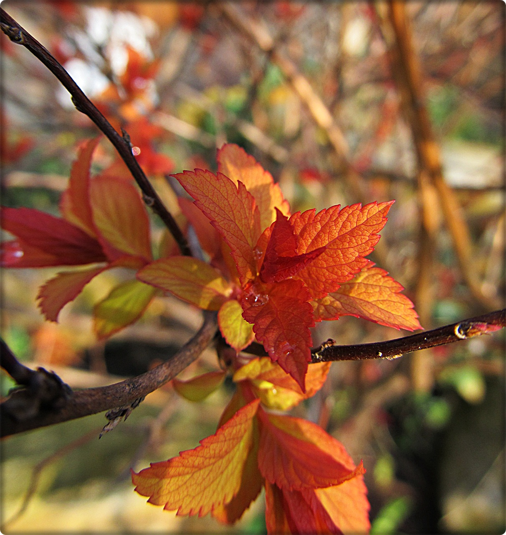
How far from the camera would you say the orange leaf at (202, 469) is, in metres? Around 0.075 m
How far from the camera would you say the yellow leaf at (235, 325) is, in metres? Around 0.077 m
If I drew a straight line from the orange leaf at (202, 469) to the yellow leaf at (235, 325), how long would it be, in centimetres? Around 2.2 cm
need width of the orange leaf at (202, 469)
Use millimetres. Around 10 mm
